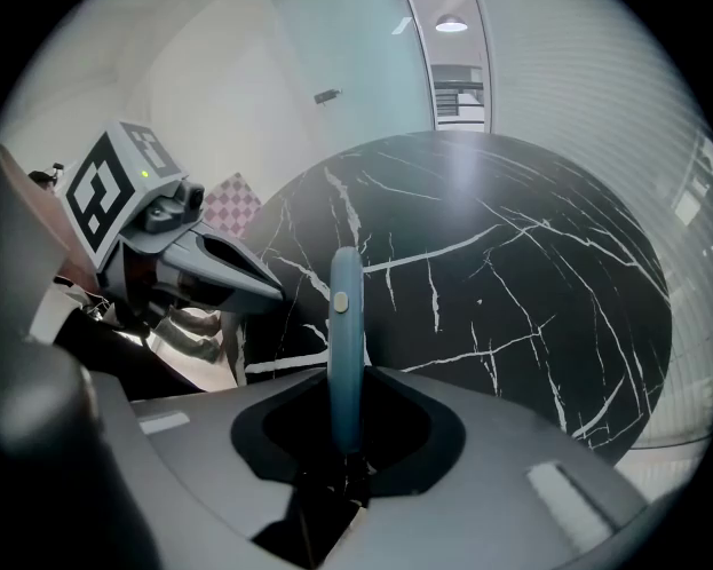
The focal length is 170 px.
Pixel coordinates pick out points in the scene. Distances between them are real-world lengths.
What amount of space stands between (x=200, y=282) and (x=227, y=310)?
0.033 metres

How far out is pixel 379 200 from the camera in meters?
0.229

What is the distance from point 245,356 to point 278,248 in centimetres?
15.2

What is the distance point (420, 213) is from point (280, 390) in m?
0.210

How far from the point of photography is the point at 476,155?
0.845ft

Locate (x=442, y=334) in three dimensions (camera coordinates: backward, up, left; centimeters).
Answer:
(-10.8, -3.4, -5.8)

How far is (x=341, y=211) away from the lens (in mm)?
240

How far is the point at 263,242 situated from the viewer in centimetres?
26.3

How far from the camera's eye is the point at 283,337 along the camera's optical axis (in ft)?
0.468

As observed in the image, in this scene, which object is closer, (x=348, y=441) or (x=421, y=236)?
(x=348, y=441)

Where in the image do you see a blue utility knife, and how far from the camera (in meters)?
(345, 325), 0.089 meters

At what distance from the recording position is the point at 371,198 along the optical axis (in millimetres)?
238

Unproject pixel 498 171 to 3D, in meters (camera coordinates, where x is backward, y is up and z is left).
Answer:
(-0.207, 0.189, -0.237)

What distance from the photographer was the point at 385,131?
3.959ft

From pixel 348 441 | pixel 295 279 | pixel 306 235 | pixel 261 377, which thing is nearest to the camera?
pixel 348 441

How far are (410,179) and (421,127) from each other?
1.594 metres

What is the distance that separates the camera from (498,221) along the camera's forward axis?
14.9 centimetres

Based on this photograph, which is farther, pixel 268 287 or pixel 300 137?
pixel 300 137
